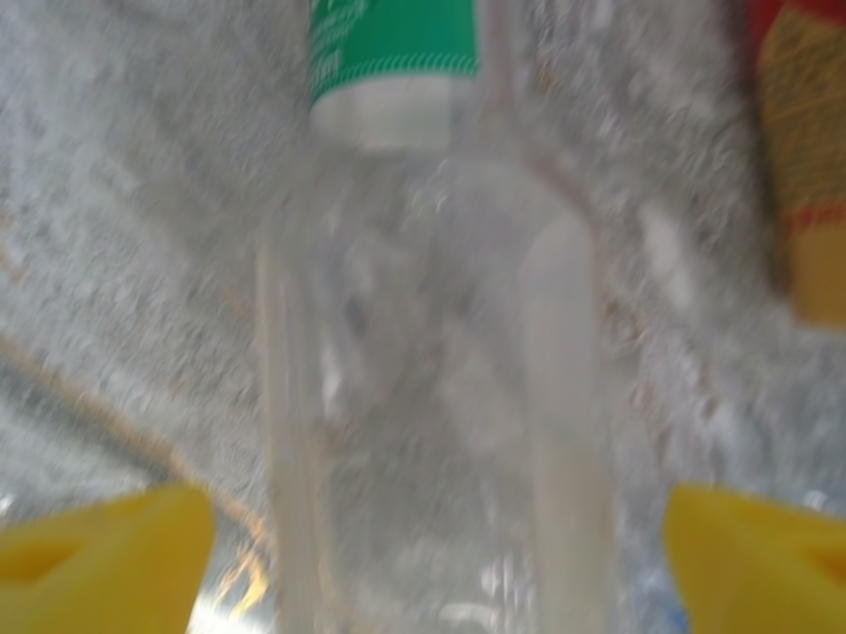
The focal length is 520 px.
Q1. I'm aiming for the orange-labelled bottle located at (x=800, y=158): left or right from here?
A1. right

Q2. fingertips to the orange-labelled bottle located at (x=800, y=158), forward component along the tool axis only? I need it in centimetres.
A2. approx. 6.8 cm

